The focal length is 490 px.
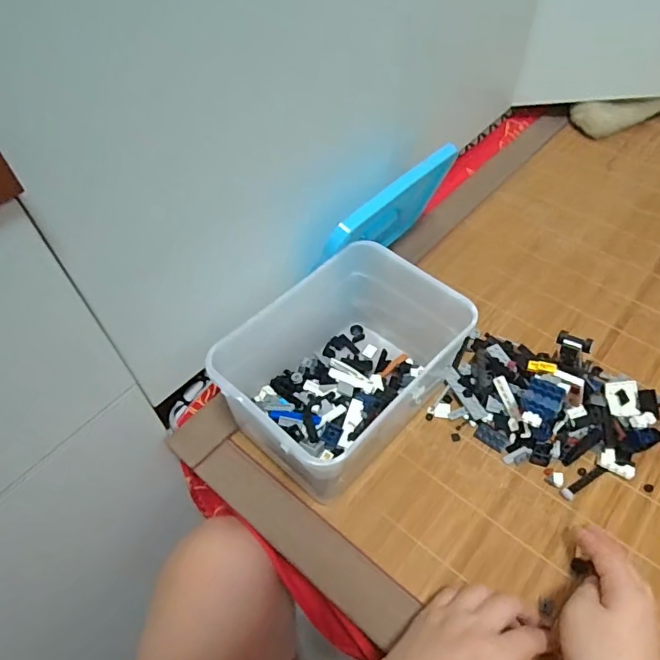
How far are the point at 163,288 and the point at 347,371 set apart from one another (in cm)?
19.8

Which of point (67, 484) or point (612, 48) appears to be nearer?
point (67, 484)

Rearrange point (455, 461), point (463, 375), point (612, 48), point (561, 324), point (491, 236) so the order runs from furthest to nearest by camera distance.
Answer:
point (612, 48), point (491, 236), point (561, 324), point (463, 375), point (455, 461)

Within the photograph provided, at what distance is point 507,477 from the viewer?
1.516 feet

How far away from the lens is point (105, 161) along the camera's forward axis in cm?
38.7

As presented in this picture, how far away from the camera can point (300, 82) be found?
0.557 metres

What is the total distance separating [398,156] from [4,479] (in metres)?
0.553

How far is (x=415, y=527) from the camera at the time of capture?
1.430ft

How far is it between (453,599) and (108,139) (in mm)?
445

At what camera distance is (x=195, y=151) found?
48.5 centimetres

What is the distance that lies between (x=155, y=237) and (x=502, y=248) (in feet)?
1.466

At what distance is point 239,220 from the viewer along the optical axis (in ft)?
1.801

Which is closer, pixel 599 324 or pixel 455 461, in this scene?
pixel 455 461

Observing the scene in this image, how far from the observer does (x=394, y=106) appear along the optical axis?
0.620 metres

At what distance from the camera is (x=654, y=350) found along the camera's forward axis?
554 millimetres

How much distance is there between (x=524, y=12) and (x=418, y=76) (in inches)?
8.89

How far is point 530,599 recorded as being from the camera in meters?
0.393

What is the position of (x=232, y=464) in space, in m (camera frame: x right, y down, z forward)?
(-0.097, 0.134, 0.479)

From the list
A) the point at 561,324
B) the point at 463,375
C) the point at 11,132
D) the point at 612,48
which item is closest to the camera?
the point at 11,132

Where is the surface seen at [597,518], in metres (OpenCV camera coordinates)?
(0.243, 0.172, 0.434)

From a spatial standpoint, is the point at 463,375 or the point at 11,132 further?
the point at 463,375

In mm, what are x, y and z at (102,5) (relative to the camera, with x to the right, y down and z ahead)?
(-168, -238, 381)

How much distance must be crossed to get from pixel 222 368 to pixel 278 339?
0.243 feet
